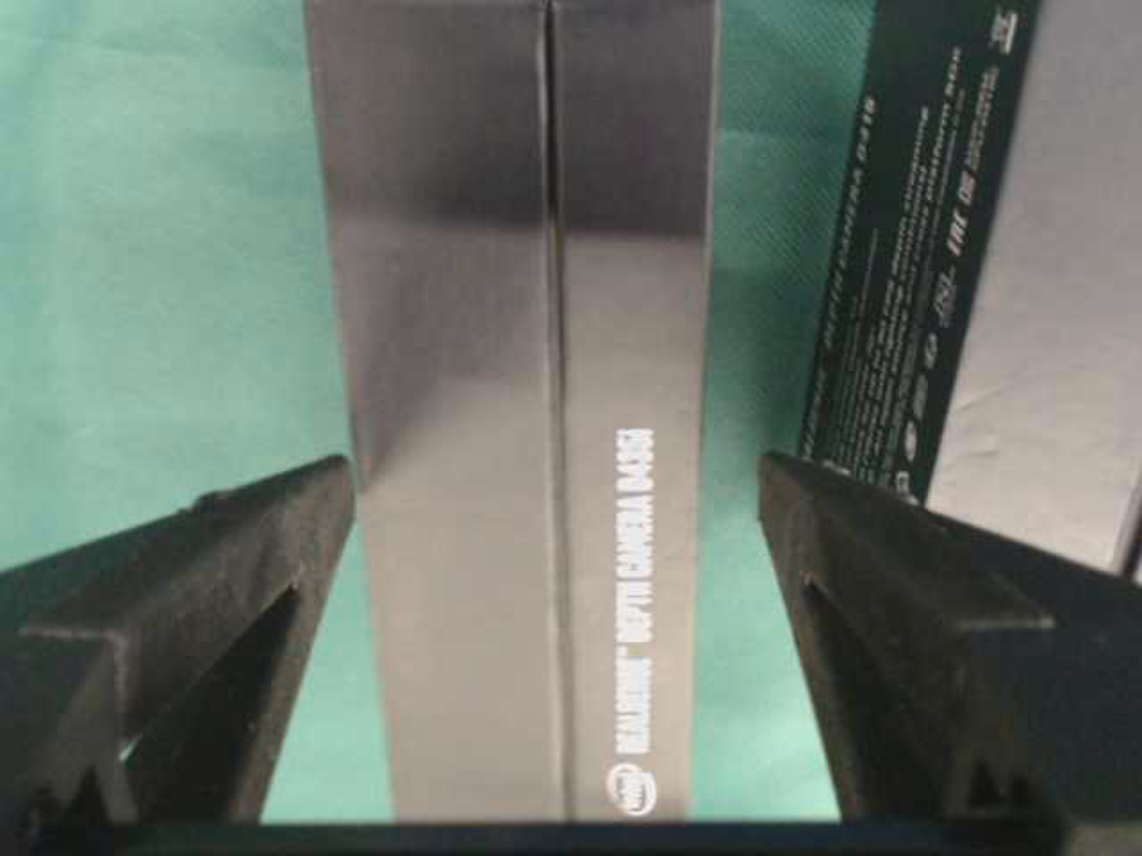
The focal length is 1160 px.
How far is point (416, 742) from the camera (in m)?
0.194
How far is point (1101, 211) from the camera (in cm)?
15.2
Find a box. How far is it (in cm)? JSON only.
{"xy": [518, 143], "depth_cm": 15.0}
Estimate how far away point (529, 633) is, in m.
0.184
